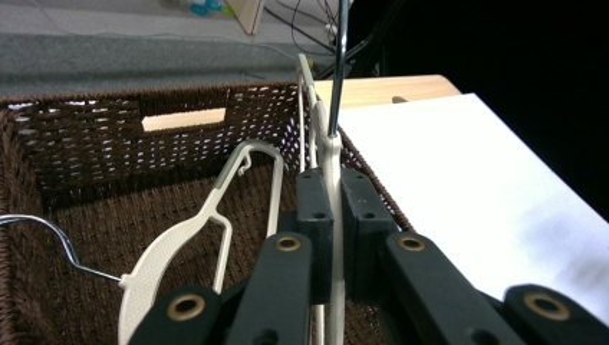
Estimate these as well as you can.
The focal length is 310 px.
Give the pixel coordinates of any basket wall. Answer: [86, 135]
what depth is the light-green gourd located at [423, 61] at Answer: I can't spot any light-green gourd.
